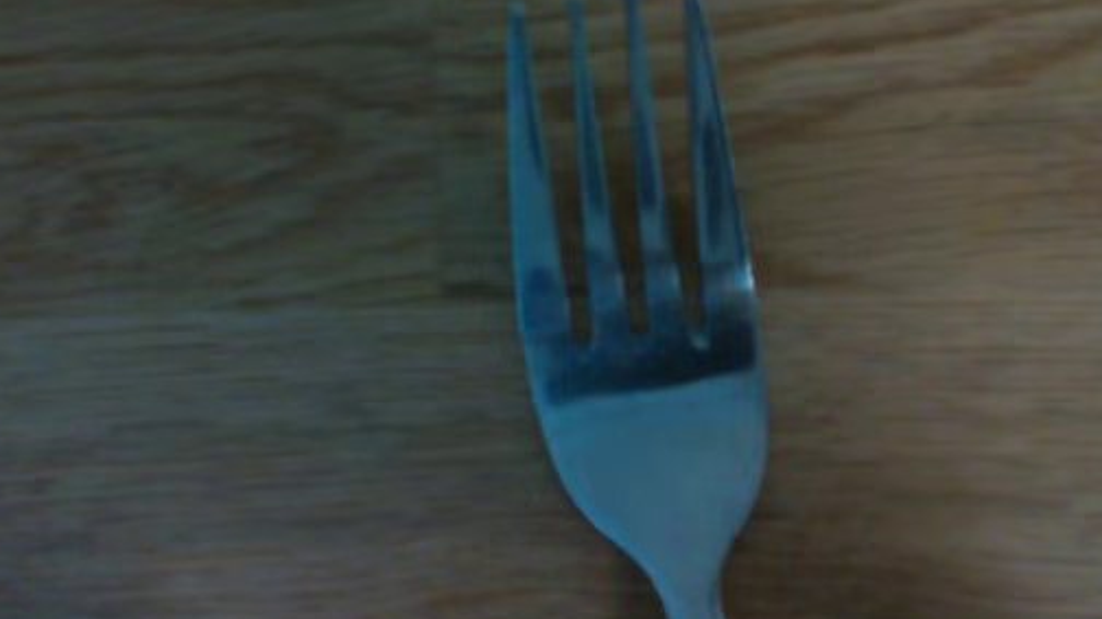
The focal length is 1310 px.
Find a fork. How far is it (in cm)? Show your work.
Location: (652, 414)
Edges: (533, 387), (759, 362)
Size in pixels = sqrt((759 - 533)^2 + (387 - 362)^2) = 227 px
Actual size ≈ 2.6 cm
Distance from the camera = focal length * actual size / size in pixels = 1310 * 2.6 / 227 = 15.0 cm
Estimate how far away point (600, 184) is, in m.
0.160
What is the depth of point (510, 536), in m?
0.153
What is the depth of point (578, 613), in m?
0.152
